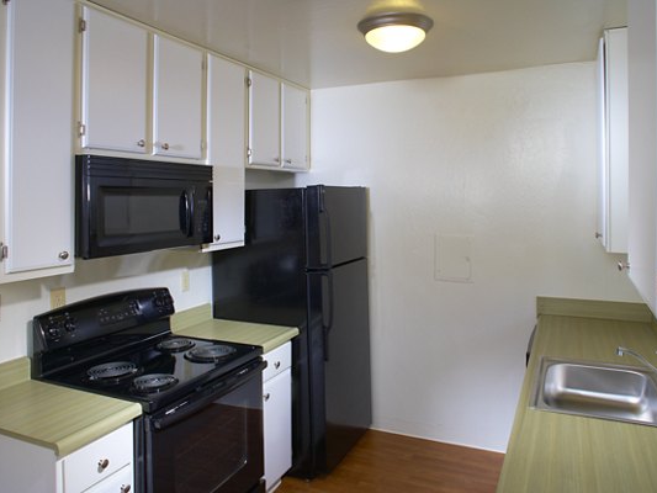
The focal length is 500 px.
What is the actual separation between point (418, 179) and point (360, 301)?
0.88 m

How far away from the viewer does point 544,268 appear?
2958mm

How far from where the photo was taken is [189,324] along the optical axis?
2875mm

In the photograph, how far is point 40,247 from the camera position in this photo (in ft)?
5.82

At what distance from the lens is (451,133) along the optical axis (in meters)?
3.15

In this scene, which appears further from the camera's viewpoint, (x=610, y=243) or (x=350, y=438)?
(x=350, y=438)

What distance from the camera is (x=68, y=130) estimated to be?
6.02 ft

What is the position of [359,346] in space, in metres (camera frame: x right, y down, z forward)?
(0.20, 0.65, 3.25)

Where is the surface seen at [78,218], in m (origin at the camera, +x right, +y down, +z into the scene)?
(-0.93, -0.10, 1.89)

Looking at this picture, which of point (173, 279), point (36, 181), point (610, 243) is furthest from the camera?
point (173, 279)

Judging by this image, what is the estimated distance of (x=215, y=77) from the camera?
255cm

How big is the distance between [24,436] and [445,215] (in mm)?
2472

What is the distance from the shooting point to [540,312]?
9.74 ft

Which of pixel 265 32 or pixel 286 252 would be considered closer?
pixel 265 32

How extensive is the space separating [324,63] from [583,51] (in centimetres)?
137

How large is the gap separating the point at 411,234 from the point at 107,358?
193cm

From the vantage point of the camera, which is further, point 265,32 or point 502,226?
point 502,226

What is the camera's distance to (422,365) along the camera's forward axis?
3.31 meters

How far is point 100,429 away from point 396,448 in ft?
6.87

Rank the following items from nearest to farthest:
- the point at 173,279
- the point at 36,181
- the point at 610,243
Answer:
1. the point at 36,181
2. the point at 610,243
3. the point at 173,279

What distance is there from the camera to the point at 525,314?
3021 millimetres

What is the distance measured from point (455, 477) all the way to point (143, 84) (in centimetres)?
261

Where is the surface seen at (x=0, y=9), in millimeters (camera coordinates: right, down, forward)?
(-1042, -755, 1627)
